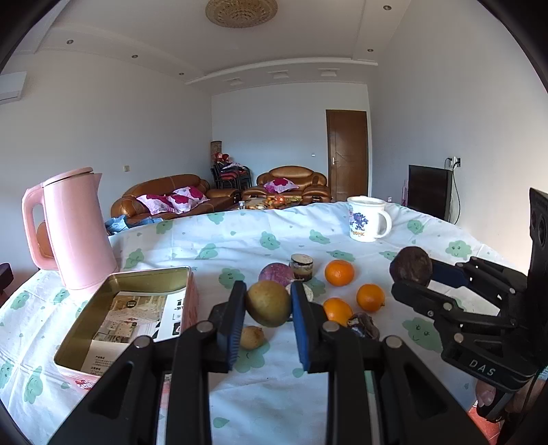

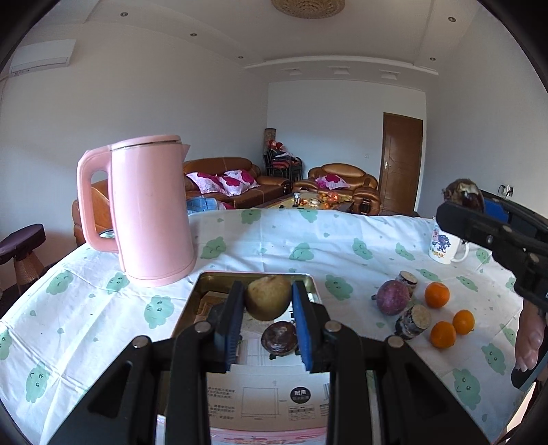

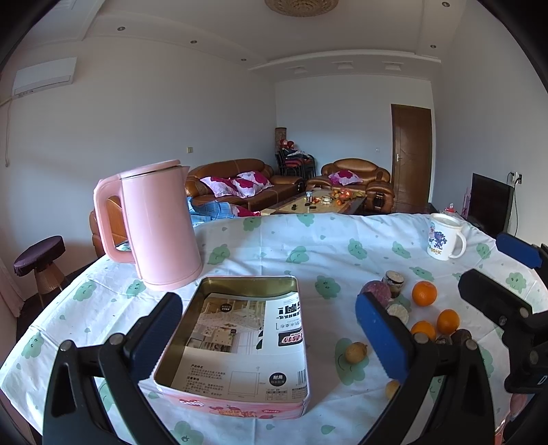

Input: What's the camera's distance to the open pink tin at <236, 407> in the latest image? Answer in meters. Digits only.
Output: 0.135
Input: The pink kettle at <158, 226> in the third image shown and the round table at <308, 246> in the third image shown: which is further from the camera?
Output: round table
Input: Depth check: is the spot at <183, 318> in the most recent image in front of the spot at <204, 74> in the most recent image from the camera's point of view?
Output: yes
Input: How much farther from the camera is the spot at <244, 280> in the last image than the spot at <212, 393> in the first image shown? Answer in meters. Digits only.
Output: 0.174
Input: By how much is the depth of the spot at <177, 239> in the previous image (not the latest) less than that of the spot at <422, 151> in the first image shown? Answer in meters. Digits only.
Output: 1.425
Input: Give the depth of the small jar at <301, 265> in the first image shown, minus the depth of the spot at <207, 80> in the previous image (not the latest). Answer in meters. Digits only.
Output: -2.265
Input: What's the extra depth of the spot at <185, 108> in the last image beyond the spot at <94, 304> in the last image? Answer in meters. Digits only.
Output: 2.148
